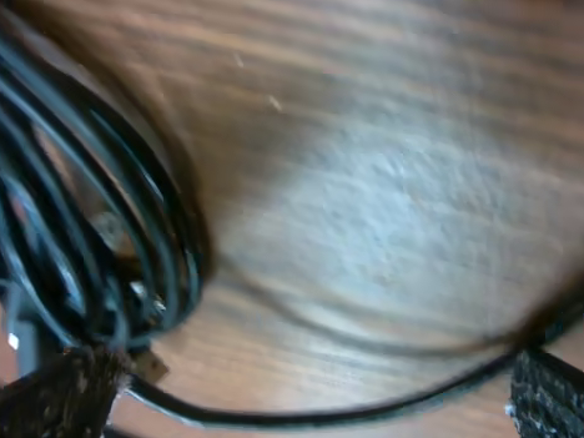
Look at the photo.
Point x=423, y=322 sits 0.108 m from the camera.
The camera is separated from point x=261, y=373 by 0.158 m.
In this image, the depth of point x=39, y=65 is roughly 0.086 m.
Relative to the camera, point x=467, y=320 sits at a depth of 0.102 m.
